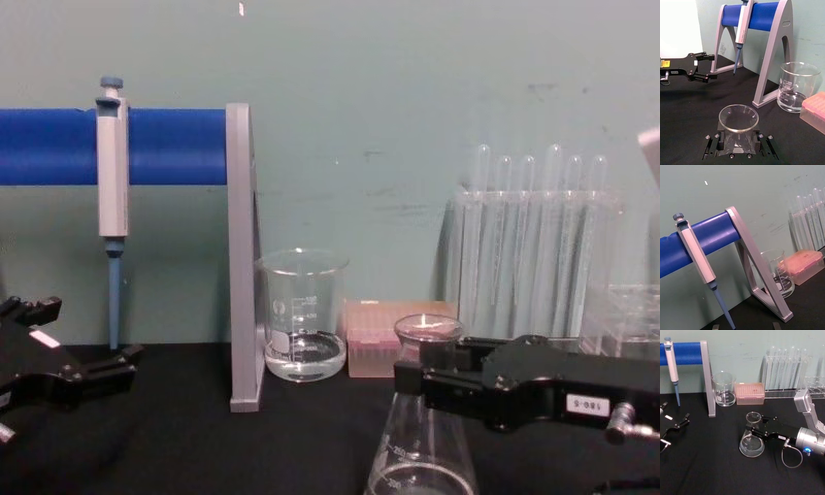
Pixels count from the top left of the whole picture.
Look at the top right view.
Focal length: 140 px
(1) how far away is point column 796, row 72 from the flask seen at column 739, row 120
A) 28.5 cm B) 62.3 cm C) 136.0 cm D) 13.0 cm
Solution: A
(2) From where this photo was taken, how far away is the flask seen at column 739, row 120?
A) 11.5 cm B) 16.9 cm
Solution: B
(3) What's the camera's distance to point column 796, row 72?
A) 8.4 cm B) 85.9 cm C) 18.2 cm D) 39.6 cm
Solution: D
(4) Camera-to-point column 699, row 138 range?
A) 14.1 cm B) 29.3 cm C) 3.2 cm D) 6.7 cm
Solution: B
